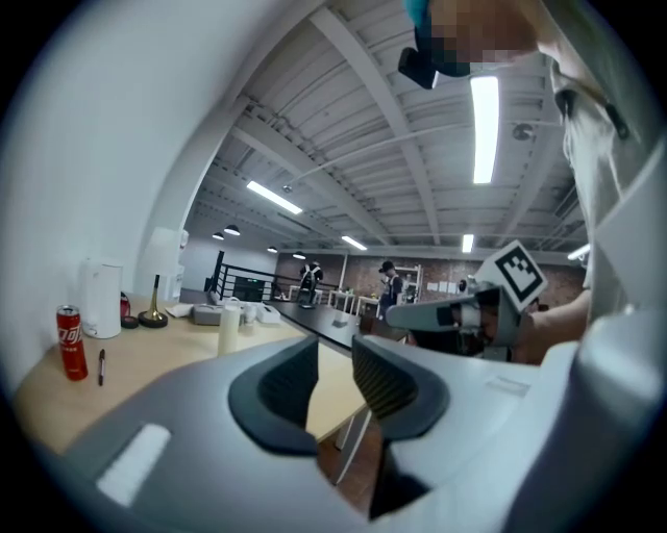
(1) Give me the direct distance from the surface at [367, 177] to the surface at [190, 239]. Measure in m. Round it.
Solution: 5.84 m.
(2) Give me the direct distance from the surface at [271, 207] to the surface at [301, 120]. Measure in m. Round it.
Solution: 3.26 m.
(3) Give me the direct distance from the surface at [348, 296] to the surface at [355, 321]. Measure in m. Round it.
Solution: 3.82 m.
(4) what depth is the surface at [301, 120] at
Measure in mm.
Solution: 1614 mm.
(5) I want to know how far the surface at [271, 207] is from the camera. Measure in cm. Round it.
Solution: 449 cm.
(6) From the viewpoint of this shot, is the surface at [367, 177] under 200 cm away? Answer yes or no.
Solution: No.
